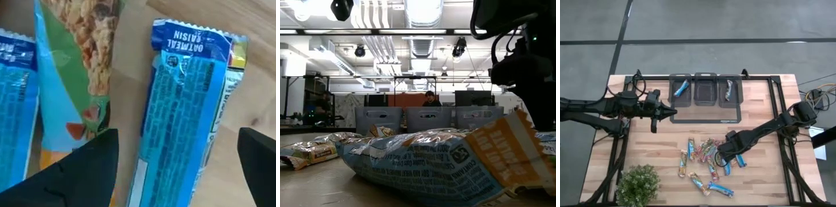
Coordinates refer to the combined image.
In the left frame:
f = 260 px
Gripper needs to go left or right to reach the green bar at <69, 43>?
left
